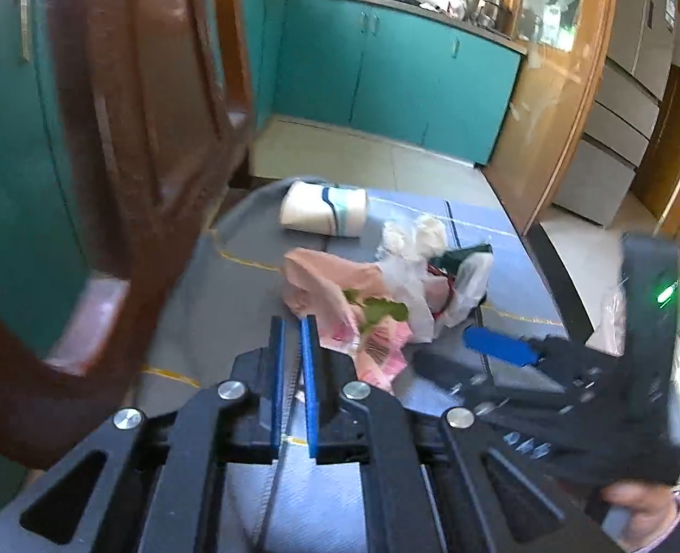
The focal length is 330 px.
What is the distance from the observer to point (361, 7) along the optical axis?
1.26m

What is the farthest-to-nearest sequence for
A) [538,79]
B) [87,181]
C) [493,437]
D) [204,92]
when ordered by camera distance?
1. [538,79]
2. [204,92]
3. [87,181]
4. [493,437]

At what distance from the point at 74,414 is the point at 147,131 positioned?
152 millimetres

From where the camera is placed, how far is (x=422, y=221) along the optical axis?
31.9cm

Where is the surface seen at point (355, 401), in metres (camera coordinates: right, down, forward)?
(0.004, 0.031, 0.079)

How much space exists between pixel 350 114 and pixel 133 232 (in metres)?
1.76

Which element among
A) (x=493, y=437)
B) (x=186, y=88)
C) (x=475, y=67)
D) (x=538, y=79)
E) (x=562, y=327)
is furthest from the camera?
(x=475, y=67)

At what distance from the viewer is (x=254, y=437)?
2.75 inches

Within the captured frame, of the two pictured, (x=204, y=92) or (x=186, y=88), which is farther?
(x=204, y=92)

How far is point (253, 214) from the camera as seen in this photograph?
342 mm

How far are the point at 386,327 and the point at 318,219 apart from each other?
0.15 meters

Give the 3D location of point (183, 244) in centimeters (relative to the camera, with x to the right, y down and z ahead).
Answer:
(-10.5, -2.1, 20.8)

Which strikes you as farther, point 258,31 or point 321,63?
point 321,63

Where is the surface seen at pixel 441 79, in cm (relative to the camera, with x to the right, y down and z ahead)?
(57.6, -101.2, 149.5)

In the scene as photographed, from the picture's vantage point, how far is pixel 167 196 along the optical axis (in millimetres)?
185

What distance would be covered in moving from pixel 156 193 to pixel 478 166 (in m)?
2.06

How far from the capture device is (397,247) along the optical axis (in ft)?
1.05

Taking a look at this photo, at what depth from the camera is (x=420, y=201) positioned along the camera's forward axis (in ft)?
1.49

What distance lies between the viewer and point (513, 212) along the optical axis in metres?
1.50

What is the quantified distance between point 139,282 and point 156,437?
116 millimetres

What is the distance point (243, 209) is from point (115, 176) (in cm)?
20.1

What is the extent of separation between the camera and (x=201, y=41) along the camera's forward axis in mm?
196

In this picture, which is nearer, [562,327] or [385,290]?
[385,290]
